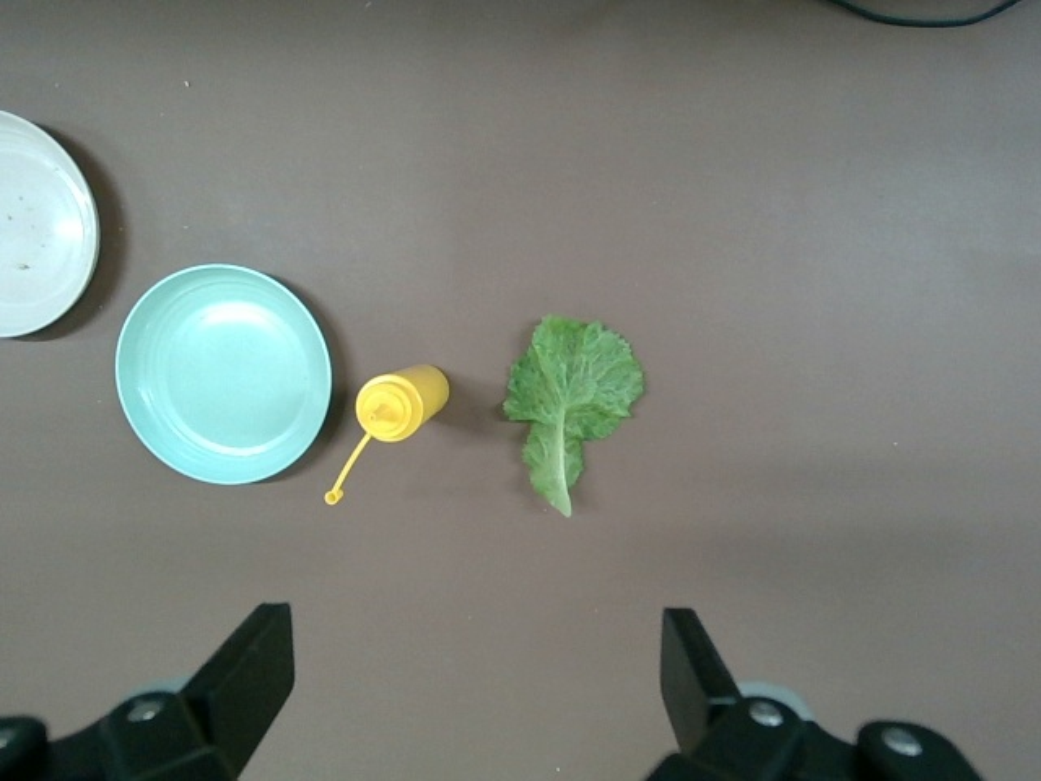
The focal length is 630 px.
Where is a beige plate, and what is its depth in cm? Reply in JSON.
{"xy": [36, 220], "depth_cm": 56.4}
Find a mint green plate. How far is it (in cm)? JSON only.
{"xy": [222, 375], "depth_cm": 58.0}
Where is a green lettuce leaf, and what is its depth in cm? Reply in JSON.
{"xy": [570, 392], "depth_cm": 55.6}
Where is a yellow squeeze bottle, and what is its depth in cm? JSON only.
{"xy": [399, 405], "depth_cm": 43.1}
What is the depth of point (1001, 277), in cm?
54.8
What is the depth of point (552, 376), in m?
0.555
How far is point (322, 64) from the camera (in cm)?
55.1
